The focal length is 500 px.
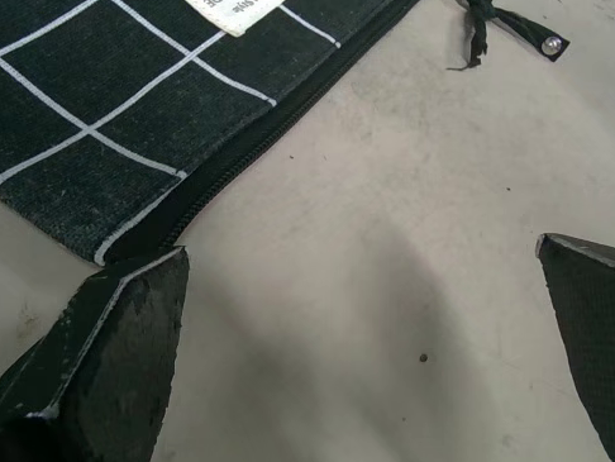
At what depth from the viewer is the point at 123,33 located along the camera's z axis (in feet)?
0.45

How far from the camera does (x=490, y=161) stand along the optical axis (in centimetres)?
17.0

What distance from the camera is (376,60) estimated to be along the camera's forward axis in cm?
17.9

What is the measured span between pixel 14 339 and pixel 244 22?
4.23 inches

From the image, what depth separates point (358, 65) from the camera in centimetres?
17.6

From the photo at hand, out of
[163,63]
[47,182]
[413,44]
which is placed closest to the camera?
[47,182]

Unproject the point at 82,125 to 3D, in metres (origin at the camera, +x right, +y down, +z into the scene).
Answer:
(-0.055, -0.026, 0.124)

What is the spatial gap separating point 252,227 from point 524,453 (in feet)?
0.30

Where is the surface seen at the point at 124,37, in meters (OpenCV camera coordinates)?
(-0.050, -0.053, 0.138)

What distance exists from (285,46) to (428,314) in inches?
3.62

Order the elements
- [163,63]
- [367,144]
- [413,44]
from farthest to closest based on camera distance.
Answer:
[413,44] > [367,144] > [163,63]

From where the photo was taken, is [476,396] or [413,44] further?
[413,44]

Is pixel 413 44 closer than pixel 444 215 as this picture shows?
No

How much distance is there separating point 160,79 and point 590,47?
0.625ft

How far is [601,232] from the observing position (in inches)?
6.57

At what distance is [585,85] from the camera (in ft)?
0.67

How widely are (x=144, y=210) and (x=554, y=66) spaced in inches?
7.02

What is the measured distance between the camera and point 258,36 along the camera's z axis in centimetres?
15.3

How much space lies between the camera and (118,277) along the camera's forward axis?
2.95 inches

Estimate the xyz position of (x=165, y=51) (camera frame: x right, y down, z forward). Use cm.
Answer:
(-4.0, -5.0, 14.0)

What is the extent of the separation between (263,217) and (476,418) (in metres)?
0.08

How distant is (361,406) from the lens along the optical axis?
122 millimetres

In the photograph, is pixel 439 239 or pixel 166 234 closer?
pixel 166 234
